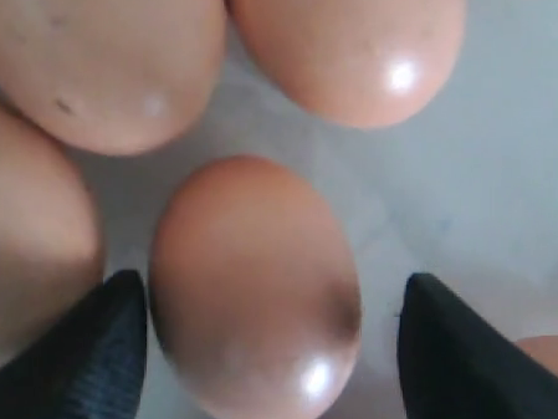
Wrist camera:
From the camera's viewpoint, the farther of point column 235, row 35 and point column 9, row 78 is point column 235, row 35.
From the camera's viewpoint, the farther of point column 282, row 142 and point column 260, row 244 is point column 282, row 142.
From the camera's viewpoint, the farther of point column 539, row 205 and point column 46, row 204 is point column 539, row 205.
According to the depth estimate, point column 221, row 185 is one hundred thirteen millimetres from the camera.
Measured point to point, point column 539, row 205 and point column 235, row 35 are one hundred three millimetres apart.
